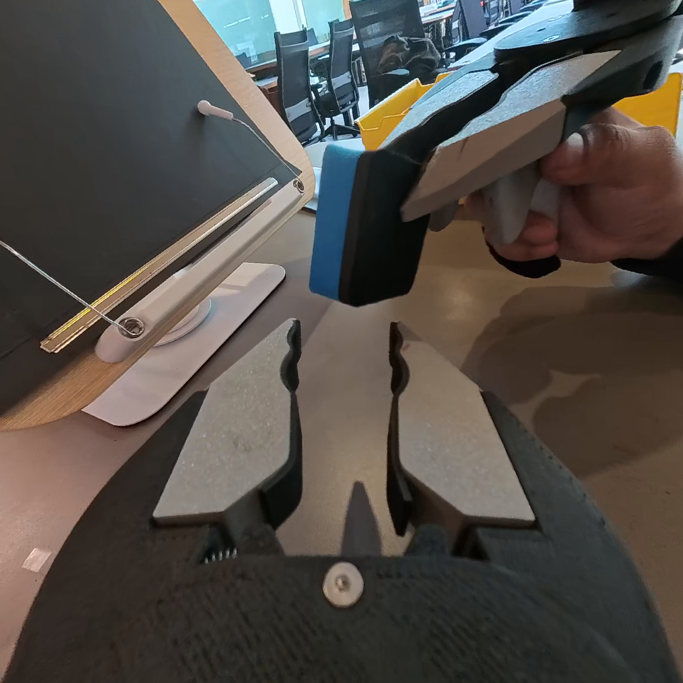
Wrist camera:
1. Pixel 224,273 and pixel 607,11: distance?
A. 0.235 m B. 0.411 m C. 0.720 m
A.
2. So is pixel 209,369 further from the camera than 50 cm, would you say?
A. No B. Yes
A.
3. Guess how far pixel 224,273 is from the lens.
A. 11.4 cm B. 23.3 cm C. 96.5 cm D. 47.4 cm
B.
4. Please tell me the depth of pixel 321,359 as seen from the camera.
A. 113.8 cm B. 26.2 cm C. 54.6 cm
B.
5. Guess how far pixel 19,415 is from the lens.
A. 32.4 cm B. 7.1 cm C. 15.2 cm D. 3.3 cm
C.
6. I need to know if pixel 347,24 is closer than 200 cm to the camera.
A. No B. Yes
A.
